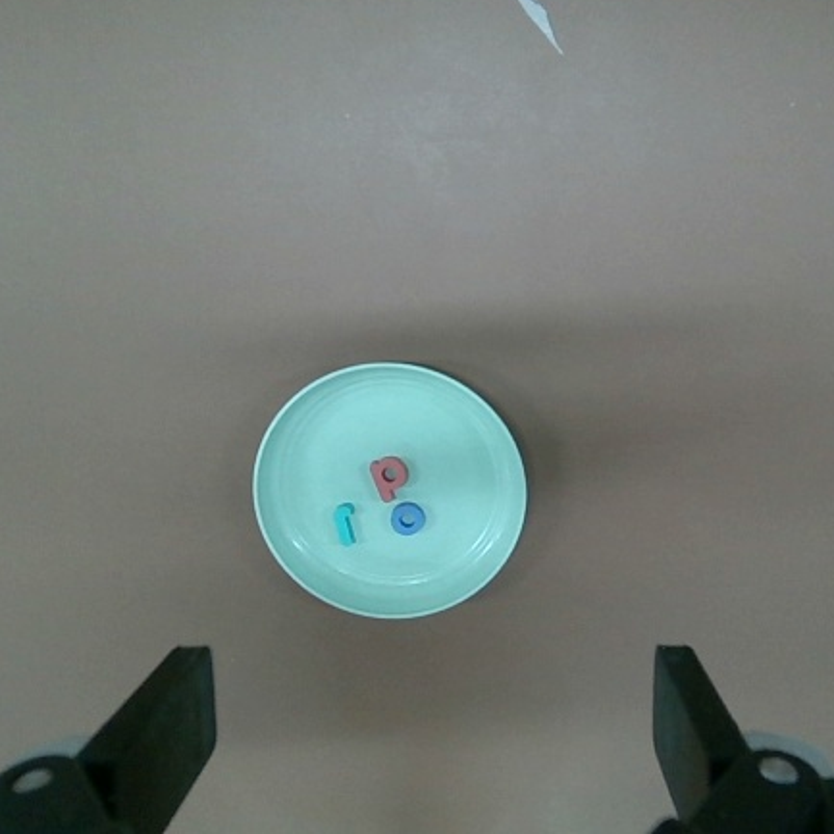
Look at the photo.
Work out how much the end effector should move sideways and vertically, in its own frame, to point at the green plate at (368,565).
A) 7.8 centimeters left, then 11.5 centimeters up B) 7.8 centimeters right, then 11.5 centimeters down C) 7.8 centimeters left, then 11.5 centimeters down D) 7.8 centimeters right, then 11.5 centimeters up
C)
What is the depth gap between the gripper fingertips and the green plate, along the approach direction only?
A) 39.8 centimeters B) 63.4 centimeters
A)
